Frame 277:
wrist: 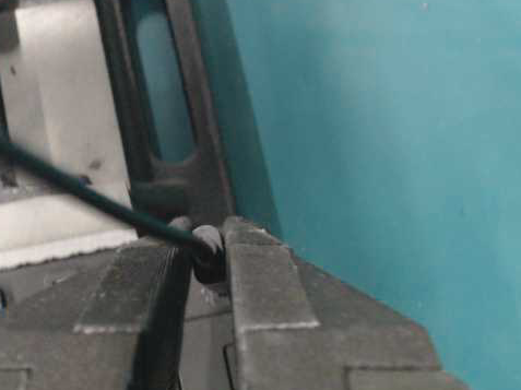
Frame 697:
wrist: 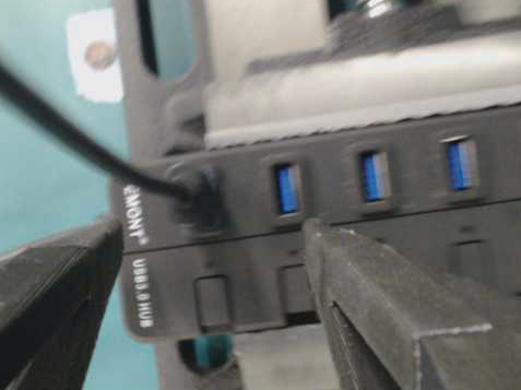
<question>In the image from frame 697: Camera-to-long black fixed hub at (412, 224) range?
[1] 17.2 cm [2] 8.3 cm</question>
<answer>1</answer>
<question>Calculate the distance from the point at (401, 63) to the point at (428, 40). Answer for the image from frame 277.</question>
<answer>1.4 cm.</answer>
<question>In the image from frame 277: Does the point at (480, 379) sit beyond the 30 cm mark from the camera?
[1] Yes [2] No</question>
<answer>2</answer>
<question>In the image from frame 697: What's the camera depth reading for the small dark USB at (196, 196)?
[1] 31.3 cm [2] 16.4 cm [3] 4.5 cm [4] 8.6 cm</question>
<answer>2</answer>
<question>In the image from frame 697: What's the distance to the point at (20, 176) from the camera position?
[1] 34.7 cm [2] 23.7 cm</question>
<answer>2</answer>
